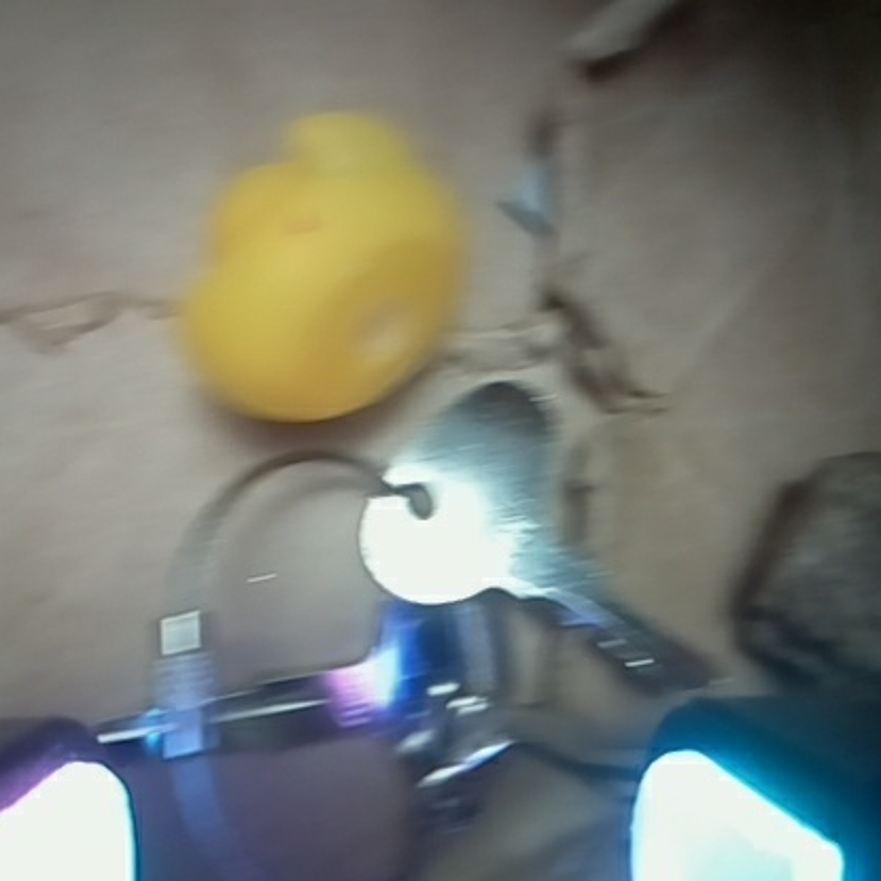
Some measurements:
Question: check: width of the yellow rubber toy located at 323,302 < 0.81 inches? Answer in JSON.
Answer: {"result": false}

